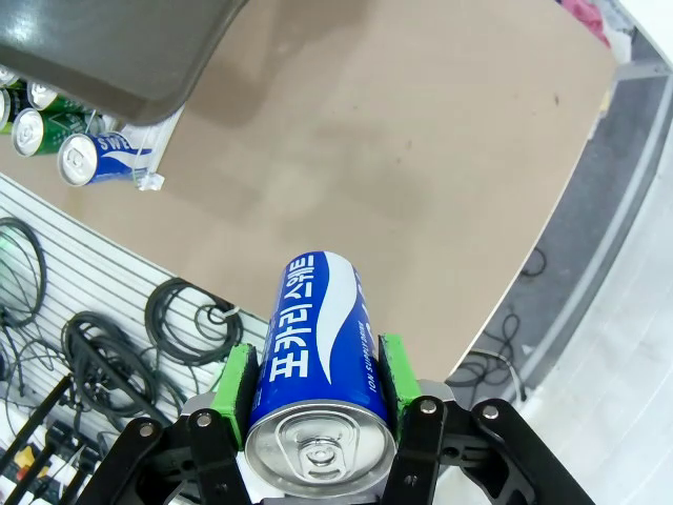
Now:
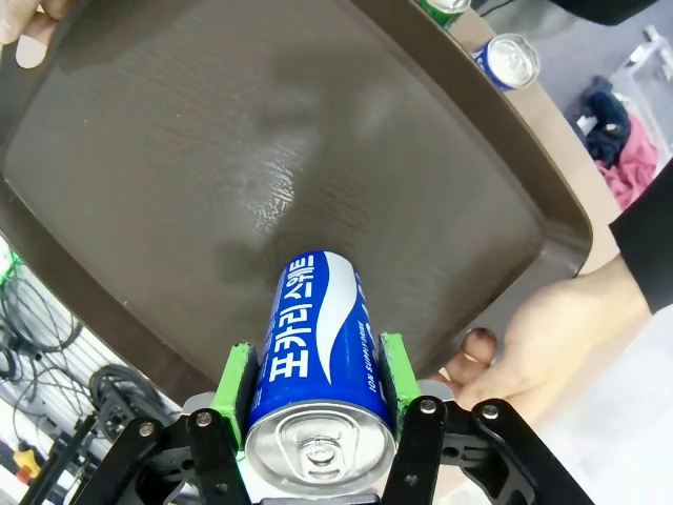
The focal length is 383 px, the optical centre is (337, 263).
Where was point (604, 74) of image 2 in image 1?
out of view
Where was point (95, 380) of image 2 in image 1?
[65, 336]
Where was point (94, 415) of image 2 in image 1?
[69, 376]
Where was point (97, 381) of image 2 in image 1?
[67, 337]
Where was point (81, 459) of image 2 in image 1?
[74, 442]
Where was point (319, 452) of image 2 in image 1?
moved
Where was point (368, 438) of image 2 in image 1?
moved
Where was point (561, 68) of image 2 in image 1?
out of view
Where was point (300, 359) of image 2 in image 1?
moved
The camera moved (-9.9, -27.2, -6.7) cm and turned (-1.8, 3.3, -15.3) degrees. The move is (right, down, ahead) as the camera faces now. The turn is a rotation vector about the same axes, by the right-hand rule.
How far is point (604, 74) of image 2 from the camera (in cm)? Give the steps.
Same point in image 1: out of view, so can't triangulate
Estimated depth: about 109.7 cm
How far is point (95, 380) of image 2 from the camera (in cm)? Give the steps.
Same point in image 1: (65, 336)
Lens distortion: too large to triangulate
Estimated depth: about 66.1 cm
